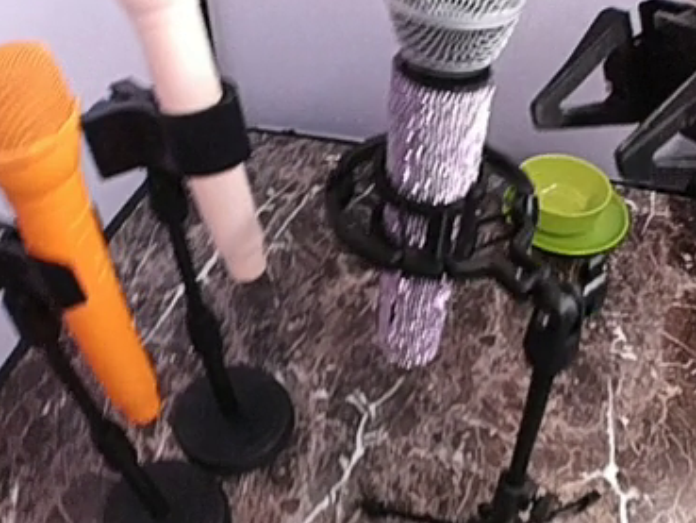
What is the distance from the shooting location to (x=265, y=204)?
78.9 cm

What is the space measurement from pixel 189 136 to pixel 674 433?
475mm

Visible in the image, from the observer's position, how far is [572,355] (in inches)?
10.01

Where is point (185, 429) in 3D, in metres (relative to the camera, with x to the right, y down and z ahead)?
(-0.144, 0.147, 0.547)

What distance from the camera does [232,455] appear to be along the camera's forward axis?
1.726ft

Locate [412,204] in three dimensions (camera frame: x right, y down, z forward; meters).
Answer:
(0.027, -0.024, 0.268)

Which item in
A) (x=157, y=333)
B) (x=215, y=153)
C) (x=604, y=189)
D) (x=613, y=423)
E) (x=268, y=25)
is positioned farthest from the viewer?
(x=268, y=25)

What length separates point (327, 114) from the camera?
95.3 centimetres

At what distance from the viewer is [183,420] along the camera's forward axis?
21.77 inches

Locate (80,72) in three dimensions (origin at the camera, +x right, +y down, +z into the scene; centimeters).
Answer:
(-31.4, -21.3, 68.8)

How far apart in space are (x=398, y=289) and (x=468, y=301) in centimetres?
35.5

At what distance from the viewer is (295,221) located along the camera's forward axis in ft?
2.493

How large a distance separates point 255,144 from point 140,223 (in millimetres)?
204

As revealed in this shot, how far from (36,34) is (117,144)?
0.373m

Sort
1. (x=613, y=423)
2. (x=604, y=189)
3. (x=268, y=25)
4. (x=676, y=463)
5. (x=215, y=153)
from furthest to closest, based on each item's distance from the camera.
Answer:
(x=268, y=25), (x=604, y=189), (x=613, y=423), (x=676, y=463), (x=215, y=153)

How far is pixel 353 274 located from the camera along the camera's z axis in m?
0.693

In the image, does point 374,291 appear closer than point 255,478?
No

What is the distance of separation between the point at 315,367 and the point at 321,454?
0.094 meters

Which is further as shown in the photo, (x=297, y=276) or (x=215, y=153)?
(x=297, y=276)

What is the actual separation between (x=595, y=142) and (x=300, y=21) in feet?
1.443

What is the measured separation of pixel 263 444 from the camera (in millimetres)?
533

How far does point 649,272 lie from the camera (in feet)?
2.176
